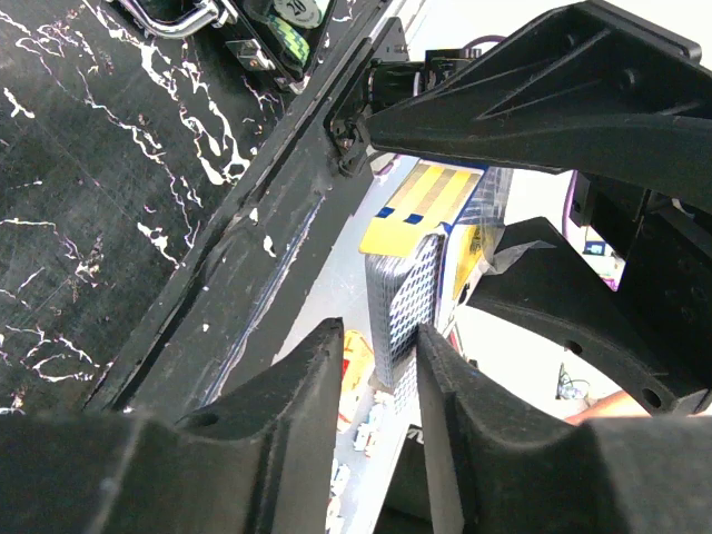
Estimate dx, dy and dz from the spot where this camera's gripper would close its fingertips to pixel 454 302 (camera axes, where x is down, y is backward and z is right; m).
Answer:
(-0.007, -0.020, 0.029)

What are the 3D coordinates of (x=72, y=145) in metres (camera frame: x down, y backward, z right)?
(-0.063, -0.258, -0.147)

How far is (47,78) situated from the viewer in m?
0.242

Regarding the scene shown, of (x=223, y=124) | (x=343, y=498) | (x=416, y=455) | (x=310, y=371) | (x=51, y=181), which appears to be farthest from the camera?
(x=416, y=455)

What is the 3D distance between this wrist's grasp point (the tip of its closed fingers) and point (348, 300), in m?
0.417

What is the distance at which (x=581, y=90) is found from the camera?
0.473 feet

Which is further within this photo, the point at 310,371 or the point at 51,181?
the point at 51,181

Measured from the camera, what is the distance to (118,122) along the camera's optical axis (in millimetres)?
278

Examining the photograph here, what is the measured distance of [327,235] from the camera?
0.500 meters

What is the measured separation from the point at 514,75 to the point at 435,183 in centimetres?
5.3

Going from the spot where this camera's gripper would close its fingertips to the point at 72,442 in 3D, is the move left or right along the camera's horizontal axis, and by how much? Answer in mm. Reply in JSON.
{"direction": "left", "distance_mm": 26}

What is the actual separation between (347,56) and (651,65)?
1.315ft

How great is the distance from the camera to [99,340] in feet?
0.947

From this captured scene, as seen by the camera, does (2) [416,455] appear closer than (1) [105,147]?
No

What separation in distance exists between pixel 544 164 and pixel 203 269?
0.280 m

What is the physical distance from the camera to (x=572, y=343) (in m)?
0.180

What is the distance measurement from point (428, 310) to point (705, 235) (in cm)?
9.1

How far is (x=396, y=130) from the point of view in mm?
153

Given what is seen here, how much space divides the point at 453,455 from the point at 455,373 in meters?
0.033

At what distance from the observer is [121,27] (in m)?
0.272

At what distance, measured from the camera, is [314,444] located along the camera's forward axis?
89mm

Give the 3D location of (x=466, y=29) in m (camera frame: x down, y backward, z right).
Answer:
(-0.372, -0.744, 0.174)

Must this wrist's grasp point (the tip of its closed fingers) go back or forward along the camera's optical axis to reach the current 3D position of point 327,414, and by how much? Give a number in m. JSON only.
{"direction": "back", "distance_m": 0.040}

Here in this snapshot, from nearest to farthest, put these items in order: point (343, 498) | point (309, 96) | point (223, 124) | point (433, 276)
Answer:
point (433, 276), point (223, 124), point (309, 96), point (343, 498)

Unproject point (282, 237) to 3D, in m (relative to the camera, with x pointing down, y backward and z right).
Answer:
(-0.026, -0.437, -0.065)

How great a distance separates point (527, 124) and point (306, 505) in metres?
0.115

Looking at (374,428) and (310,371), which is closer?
(310,371)
